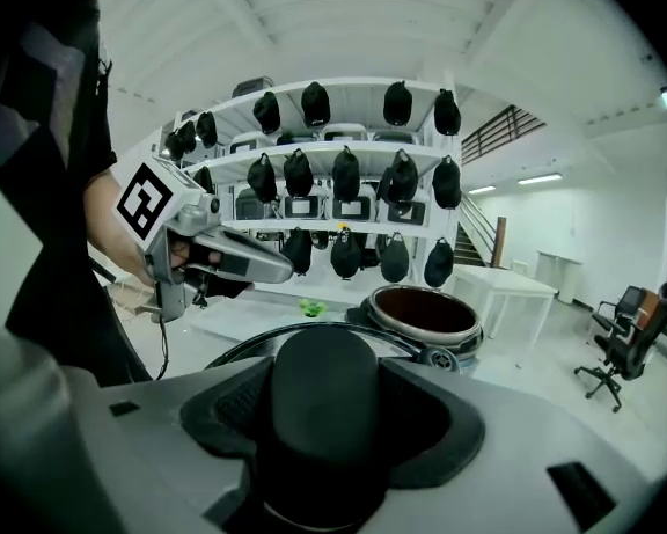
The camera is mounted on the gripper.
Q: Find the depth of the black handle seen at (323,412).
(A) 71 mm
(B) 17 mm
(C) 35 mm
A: (A)
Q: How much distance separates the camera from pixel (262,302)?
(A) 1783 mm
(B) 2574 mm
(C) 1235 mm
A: (A)
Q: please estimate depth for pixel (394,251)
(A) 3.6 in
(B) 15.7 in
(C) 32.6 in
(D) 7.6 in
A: (C)
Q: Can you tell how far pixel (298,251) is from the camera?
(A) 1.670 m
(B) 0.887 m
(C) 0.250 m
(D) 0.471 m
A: (B)
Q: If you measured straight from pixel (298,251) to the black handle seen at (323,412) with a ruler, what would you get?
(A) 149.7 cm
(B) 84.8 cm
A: (B)
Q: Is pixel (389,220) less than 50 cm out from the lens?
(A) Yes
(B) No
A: (B)
